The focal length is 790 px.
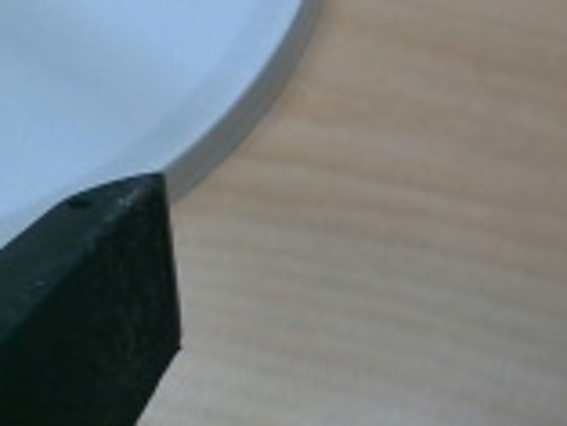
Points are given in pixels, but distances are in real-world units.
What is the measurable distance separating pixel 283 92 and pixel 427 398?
89 mm

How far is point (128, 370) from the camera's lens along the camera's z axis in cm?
8.9

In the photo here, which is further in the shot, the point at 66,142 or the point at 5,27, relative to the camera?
the point at 5,27

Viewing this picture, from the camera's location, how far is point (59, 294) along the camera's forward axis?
7.7 cm

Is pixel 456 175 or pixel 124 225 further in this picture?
pixel 456 175

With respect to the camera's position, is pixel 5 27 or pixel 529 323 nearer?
pixel 529 323

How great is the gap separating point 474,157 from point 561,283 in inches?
1.49

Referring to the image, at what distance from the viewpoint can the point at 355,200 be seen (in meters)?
0.18

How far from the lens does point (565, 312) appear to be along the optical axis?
0.16 meters

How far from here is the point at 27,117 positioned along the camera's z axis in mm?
204

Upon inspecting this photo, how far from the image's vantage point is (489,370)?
0.15 m

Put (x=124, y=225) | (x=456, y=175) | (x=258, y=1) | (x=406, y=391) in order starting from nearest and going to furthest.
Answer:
(x=124, y=225) < (x=406, y=391) < (x=456, y=175) < (x=258, y=1)

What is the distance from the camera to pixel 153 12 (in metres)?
0.21

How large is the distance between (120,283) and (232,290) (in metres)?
0.09

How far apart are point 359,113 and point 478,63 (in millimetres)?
34

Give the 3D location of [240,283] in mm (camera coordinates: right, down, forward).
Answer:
(-9, 15, 179)

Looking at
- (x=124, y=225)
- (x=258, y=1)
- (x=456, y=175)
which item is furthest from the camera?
(x=258, y=1)

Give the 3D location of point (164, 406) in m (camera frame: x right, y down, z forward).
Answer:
(-0.023, 0.038, 0.168)

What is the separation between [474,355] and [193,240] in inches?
2.74

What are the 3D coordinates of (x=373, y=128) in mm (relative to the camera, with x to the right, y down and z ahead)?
(22, -21, 192)

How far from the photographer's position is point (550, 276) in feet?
0.53

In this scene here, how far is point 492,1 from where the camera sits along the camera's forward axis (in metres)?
0.21
